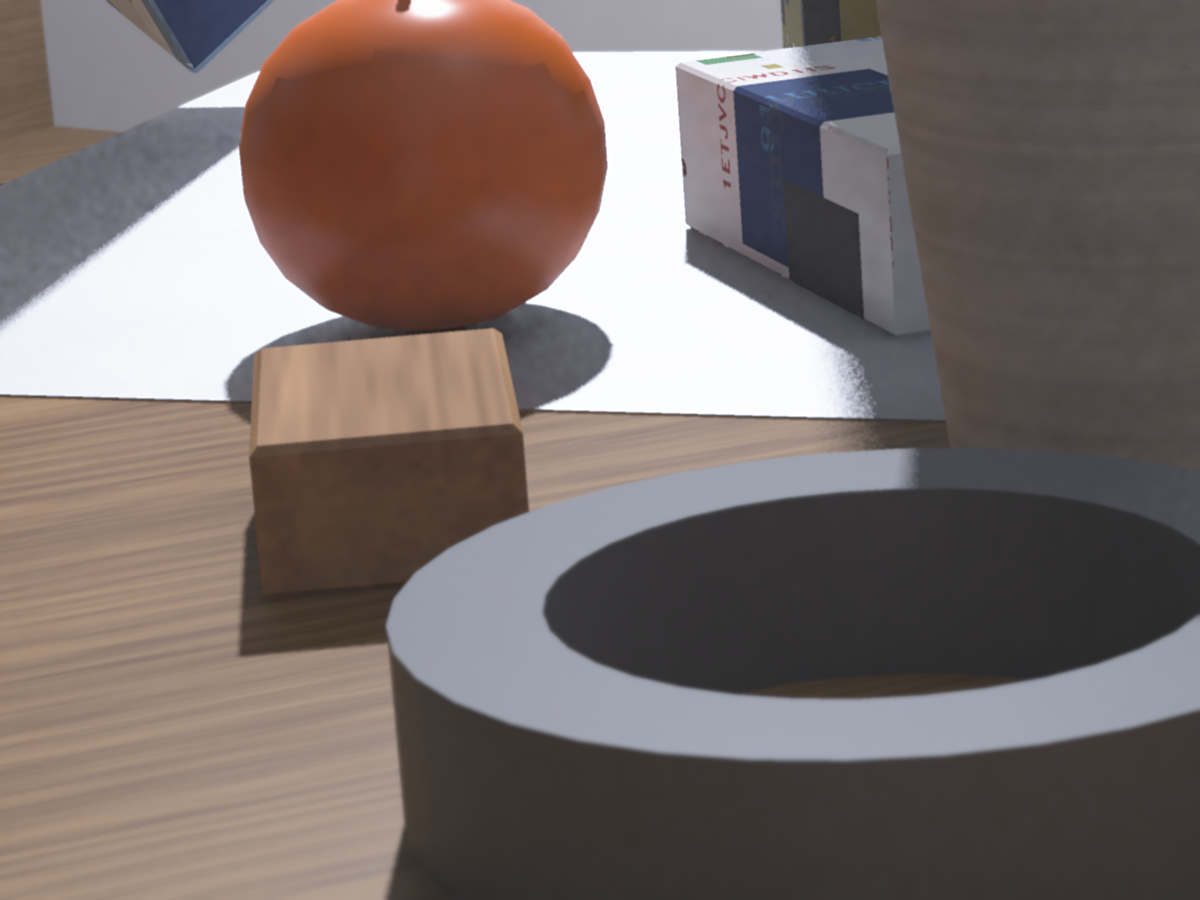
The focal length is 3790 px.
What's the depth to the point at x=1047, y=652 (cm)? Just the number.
46
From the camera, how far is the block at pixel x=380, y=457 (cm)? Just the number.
51
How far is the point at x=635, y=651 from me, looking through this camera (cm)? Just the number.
46
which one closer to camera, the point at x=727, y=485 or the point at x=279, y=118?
point at x=727, y=485
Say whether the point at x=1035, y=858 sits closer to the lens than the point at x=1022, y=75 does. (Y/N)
Y
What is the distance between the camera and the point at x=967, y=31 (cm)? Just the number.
51
